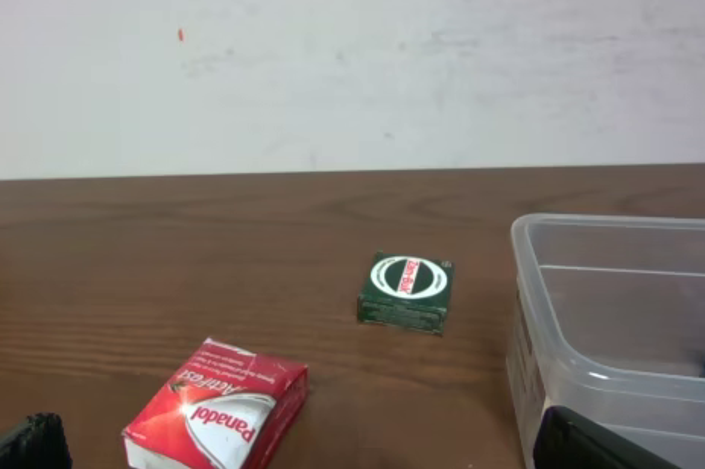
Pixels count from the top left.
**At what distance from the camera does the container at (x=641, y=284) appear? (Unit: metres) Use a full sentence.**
The estimated depth of the container at (x=641, y=284) from the camera is 0.303 metres.

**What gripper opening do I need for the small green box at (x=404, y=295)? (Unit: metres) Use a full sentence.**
The small green box at (x=404, y=295) is roughly 0.060 metres across.

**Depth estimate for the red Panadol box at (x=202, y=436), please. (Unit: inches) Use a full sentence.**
In this image, the depth of the red Panadol box at (x=202, y=436) is roughly 9.9 inches.

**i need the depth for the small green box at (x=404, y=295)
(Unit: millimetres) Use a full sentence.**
Relative to the camera, the small green box at (x=404, y=295) sits at a depth of 352 millimetres.

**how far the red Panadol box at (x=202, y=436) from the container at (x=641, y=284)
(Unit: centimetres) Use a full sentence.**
As the crow flies, the red Panadol box at (x=202, y=436) to the container at (x=641, y=284) is 27.8 centimetres.

